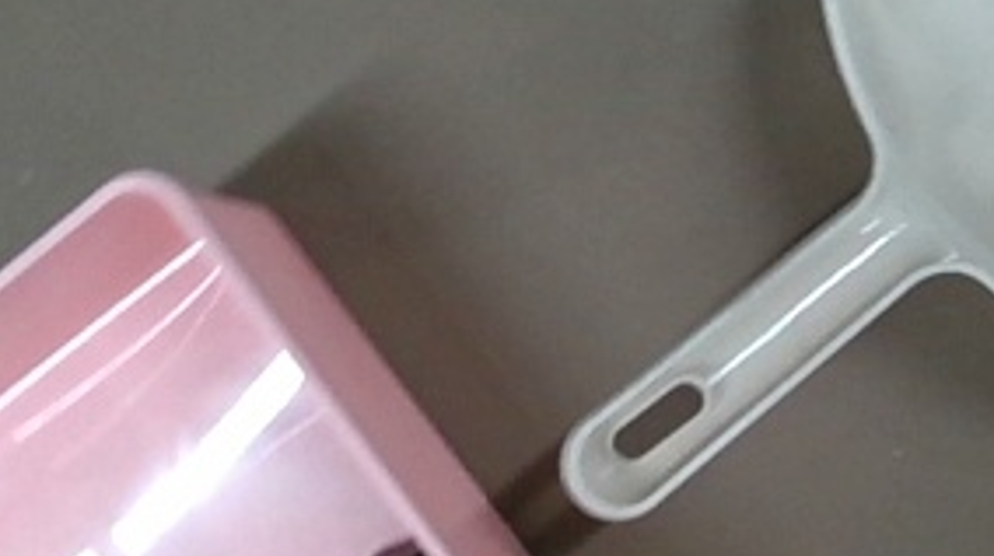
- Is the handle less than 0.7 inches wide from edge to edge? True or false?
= false
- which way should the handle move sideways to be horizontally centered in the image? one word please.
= left
